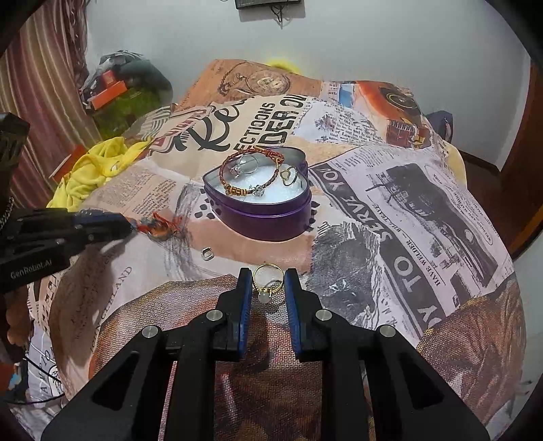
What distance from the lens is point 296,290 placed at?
0.321ft

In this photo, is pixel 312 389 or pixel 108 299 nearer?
pixel 312 389

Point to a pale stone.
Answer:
(267, 283)

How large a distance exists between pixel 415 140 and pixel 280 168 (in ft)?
1.02

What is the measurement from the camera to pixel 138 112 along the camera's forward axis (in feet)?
4.04

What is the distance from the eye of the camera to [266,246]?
161 millimetres

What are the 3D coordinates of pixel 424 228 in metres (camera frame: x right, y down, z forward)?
(0.141, 0.004, 0.147)

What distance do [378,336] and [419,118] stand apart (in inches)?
25.48

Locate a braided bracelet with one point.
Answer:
[249, 169]

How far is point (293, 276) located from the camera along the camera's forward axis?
4.36 inches

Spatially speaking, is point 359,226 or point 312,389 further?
point 359,226

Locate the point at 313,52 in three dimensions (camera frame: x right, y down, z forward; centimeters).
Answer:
(30.3, -108.3, 95.9)

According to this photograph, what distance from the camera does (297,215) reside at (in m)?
0.15

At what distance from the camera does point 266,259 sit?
155 millimetres

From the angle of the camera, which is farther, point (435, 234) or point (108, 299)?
point (435, 234)

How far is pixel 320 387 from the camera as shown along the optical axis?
9.0cm

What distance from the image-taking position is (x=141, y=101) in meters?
1.21

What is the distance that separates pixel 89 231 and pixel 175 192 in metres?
0.11

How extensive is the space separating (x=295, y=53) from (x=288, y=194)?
1.36m

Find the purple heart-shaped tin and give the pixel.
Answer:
(264, 217)

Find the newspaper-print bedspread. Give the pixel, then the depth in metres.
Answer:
(390, 210), 0.172 metres
